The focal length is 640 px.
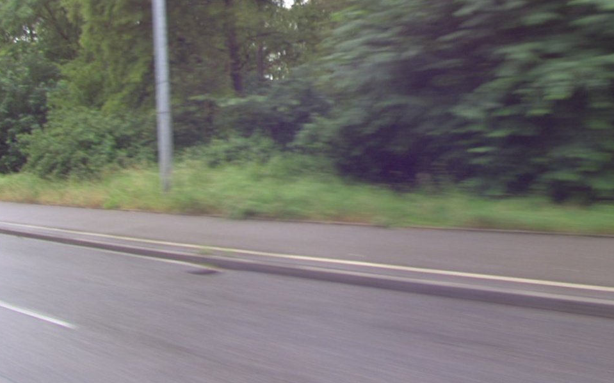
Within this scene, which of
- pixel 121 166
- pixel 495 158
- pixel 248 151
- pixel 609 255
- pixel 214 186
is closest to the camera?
pixel 609 255

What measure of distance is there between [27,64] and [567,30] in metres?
25.0

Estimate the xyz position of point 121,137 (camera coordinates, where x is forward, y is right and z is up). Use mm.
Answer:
(21697, -6360, 1808)

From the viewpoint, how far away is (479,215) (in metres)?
9.86

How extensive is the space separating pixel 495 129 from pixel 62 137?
15.7m

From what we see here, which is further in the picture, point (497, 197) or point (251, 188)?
point (251, 188)

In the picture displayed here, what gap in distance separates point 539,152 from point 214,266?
5.65 meters

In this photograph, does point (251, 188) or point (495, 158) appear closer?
point (495, 158)

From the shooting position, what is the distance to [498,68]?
38.9ft

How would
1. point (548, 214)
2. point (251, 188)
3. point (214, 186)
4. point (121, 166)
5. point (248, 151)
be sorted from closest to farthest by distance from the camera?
point (548, 214) < point (251, 188) < point (214, 186) < point (248, 151) < point (121, 166)

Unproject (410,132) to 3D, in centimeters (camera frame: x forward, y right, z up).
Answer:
(1478, 239, 134)

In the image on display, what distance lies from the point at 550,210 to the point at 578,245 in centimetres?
152

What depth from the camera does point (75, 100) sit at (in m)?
25.5

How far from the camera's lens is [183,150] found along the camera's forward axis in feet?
70.9

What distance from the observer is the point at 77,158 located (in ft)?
69.9

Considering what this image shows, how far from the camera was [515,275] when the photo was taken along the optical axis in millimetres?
7107

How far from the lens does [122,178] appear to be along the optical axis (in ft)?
59.8

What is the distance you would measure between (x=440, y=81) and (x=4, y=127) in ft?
68.5

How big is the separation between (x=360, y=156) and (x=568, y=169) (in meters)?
5.54

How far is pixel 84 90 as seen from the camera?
2618 cm

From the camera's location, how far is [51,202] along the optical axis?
19869 millimetres

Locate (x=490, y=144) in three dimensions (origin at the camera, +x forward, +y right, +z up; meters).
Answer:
(11.91, 3.38, 0.85)

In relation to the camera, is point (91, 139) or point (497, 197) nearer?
point (497, 197)
